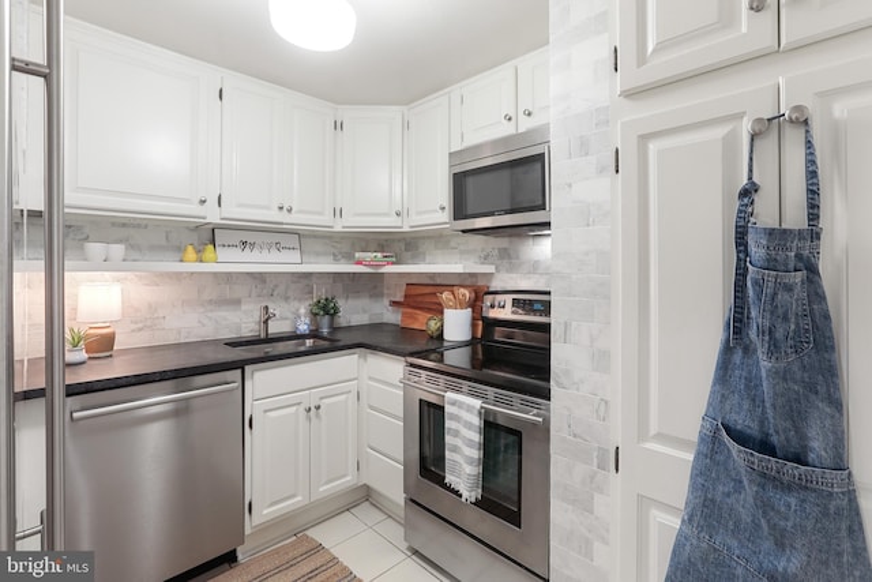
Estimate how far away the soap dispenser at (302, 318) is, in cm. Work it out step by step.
Endpoints: (302, 306), (302, 334)
True span: about 18.7 cm
Span in the image = 334 - 306 = 28 px
Focal length: about 410 px
Depth = focal length * true span / span in the image = 410 * 18.7 / 28 = 273.8 cm
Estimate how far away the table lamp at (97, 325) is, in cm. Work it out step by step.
Endpoints: (99, 282), (99, 357)
True span: about 34.7 cm
Span in the image = 357 - 282 = 75 px
Depth = focal length * true span / span in the image = 410 * 34.7 / 75 = 189.7 cm
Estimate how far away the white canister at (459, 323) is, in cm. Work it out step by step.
Endpoints: (457, 308), (457, 342)
True span: about 20.2 cm
Span in the image = 342 - 308 = 34 px
Depth = focal length * true span / span in the image = 410 * 20.2 / 34 = 243.6 cm
